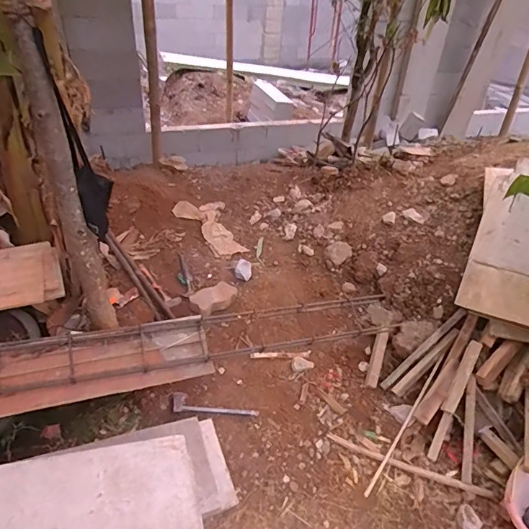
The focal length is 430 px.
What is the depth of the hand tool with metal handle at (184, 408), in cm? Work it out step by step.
Opposite edges: (172, 407), (257, 411)
Physical size: about 34.4 cm
Apparent size = sqrt((257 - 172)^2 + (411 - 407)^2) = 85 px
Depth = focal length * physical size / apparent size = 430 * 34.4 / 85 = 174.0 cm
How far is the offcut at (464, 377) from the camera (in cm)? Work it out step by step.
Opposite edges: (477, 341), (447, 412)
Physical size: about 30.3 cm
Apparent size = sqrt((477 - 447)^2 + (412 - 341)^2) = 77 px
Depth = focal length * physical size / apparent size = 430 * 30.3 / 77 = 169.2 cm
